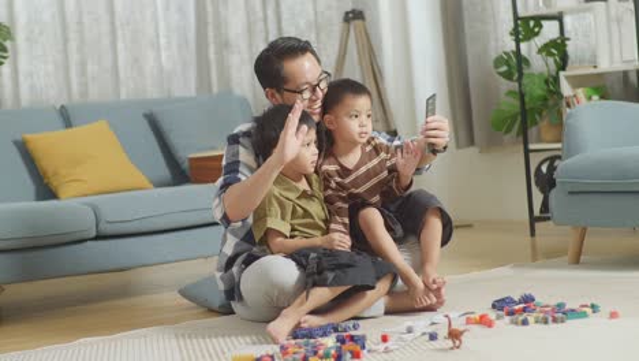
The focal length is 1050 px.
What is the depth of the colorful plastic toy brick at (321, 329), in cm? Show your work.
Opposite edges: (291, 335), (360, 326)
True span: about 17.2 cm
Apparent span = sqrt((360 - 291)^2 + (335 - 326)^2) = 70 px
Depth = focal length * true span / apparent span = 1050 * 17.2 / 70 = 258.0 cm
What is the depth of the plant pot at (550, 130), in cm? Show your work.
Opposite edges: (547, 118), (547, 142)
True span: about 11.4 cm
Apparent span = 142 - 118 = 24 px
Depth = focal length * true span / apparent span = 1050 * 11.4 / 24 = 498.8 cm
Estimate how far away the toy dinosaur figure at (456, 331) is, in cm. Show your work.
Opposite edges: (450, 316), (453, 349)
True span: about 7.1 cm
Apparent span = sqrt((453 - 450)^2 + (349 - 316)^2) = 33 px
Depth = focal length * true span / apparent span = 1050 * 7.1 / 33 = 225.9 cm
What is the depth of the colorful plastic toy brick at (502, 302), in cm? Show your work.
Opposite edges: (491, 308), (516, 299)
True span: about 7.1 cm
Apparent span = sqrt((516 - 491)^2 + (308 - 299)^2) = 27 px
Depth = focal length * true span / apparent span = 1050 * 7.1 / 27 = 276.1 cm
